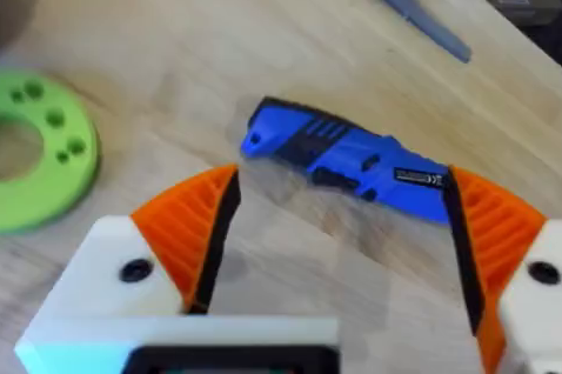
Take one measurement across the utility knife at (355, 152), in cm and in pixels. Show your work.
True size ≈ 4.6 cm
Endpoints: (342, 189), (364, 130)
Size in the image = √((364 − 342)² + (189 − 130)²) = 63 px
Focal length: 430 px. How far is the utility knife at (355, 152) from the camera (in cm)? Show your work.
Distance = focal length × true size ÷ size in the image = 430 × 4.6 ÷ 63 = 31.4 cm
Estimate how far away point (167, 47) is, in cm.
30.2
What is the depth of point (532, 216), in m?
0.149
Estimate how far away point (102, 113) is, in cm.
27.5
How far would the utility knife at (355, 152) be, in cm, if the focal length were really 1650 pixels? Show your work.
Distance = focal length × true size ÷ size in the image = 1650 × 4.6 ÷ 63 = 120.5 cm
